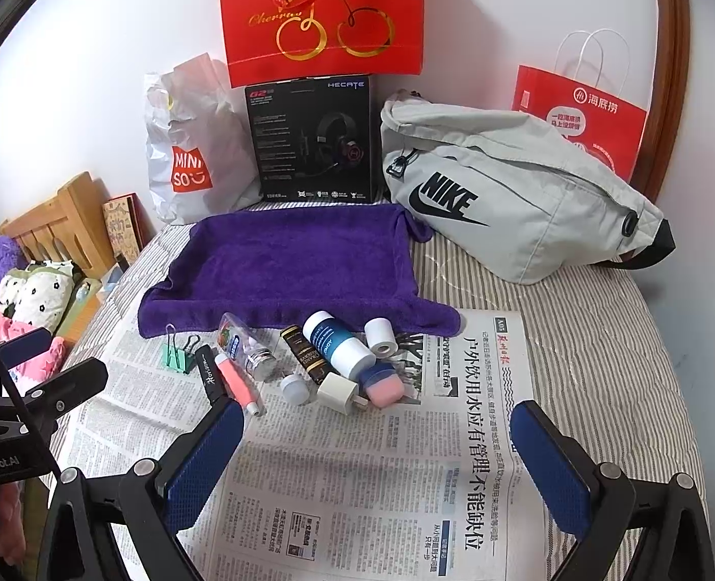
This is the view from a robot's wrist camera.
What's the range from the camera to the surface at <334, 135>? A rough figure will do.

approx. 0.47 m

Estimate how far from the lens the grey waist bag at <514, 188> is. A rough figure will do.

approx. 0.32 m

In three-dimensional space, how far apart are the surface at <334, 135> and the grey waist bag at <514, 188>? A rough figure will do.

approx. 0.30 m

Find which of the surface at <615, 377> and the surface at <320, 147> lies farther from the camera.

the surface at <320, 147>

